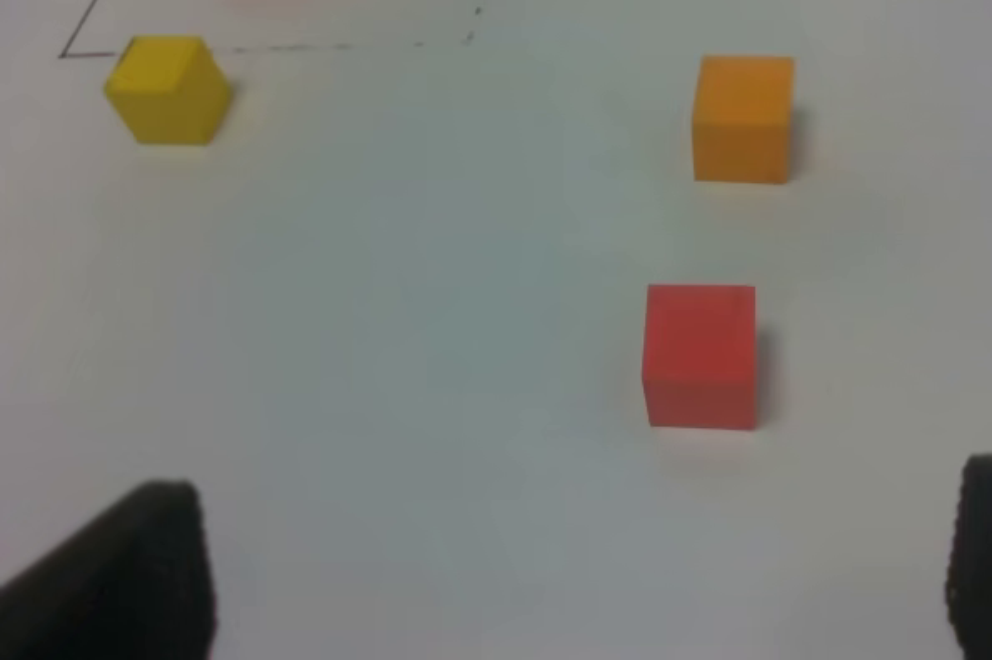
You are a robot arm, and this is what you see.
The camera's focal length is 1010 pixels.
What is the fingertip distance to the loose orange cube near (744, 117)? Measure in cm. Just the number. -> 33.2
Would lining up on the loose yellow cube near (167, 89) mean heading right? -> No.
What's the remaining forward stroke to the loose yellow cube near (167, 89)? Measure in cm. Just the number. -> 39.9
